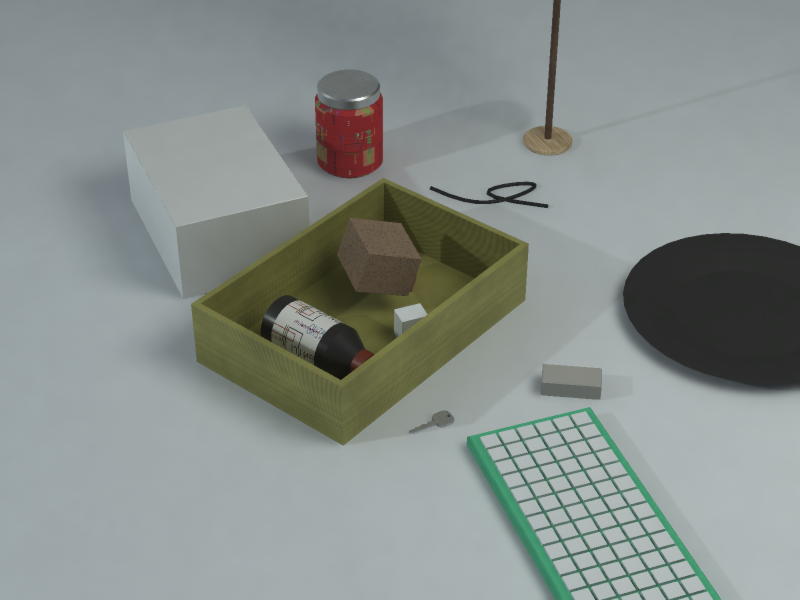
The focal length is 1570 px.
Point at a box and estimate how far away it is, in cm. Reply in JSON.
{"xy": [212, 195], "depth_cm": 169.4}
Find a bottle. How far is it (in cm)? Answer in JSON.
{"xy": [314, 336], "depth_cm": 157.1}
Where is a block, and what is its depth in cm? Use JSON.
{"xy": [571, 381], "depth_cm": 156.9}
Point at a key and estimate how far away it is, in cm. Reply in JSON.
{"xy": [437, 420], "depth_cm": 154.6}
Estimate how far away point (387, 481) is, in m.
1.482
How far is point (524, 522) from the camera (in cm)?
142.0
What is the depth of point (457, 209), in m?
1.844
